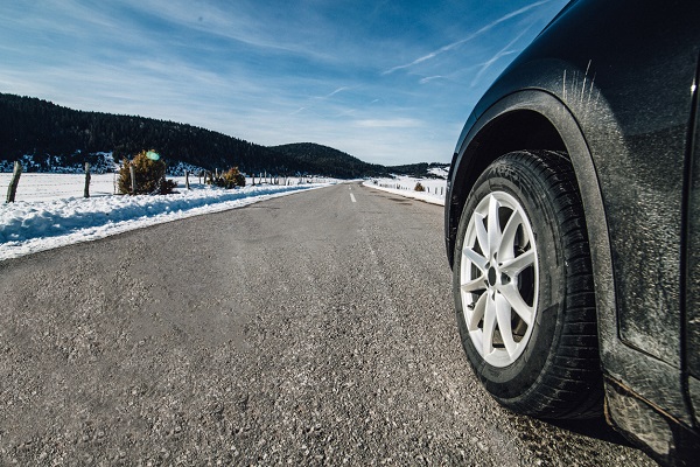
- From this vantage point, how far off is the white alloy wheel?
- Roughly 113.4 cm
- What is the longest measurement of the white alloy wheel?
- Roughly 49.4 cm
